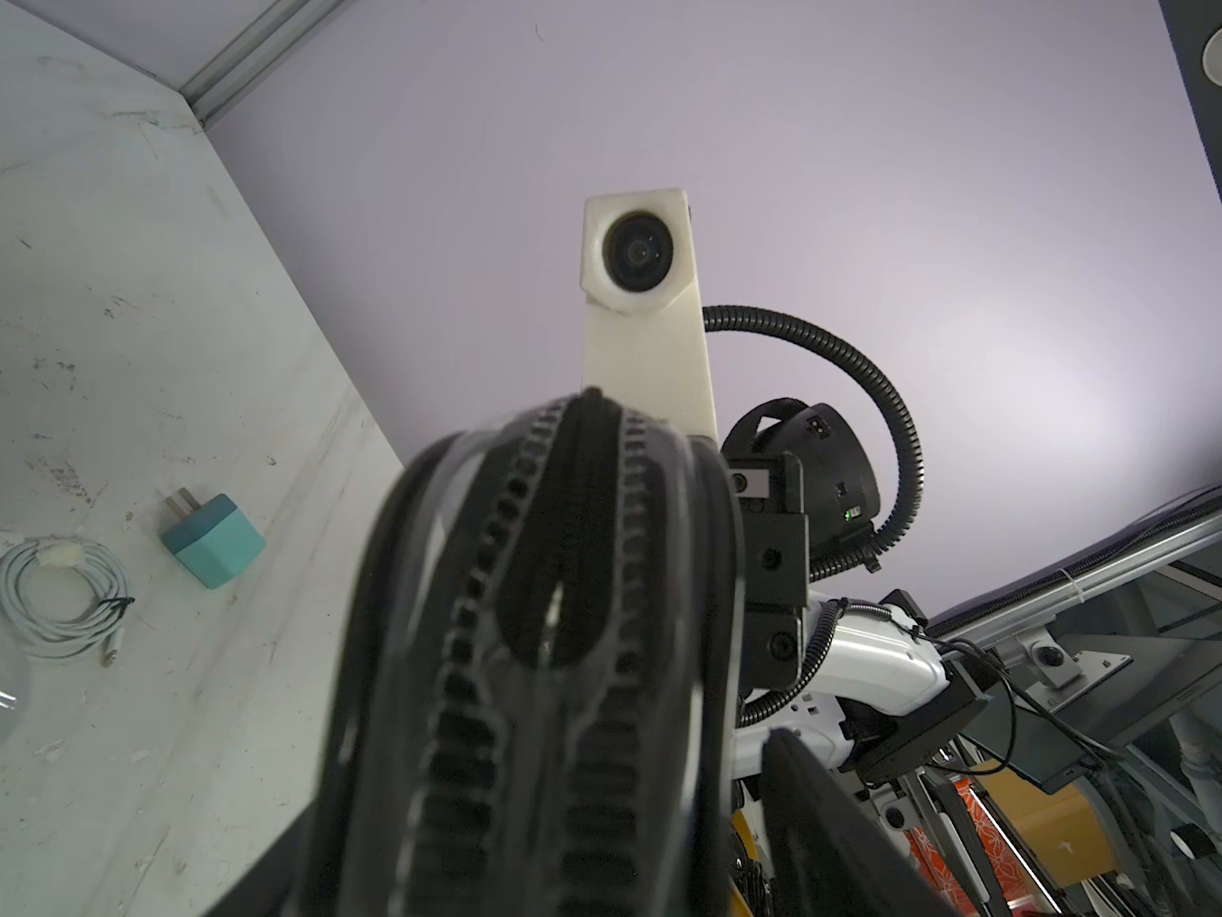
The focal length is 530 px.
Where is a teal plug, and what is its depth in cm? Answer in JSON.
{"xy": [214, 540], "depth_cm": 34.2}
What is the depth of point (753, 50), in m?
0.59
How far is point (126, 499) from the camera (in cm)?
33.2
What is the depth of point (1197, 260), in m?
0.60
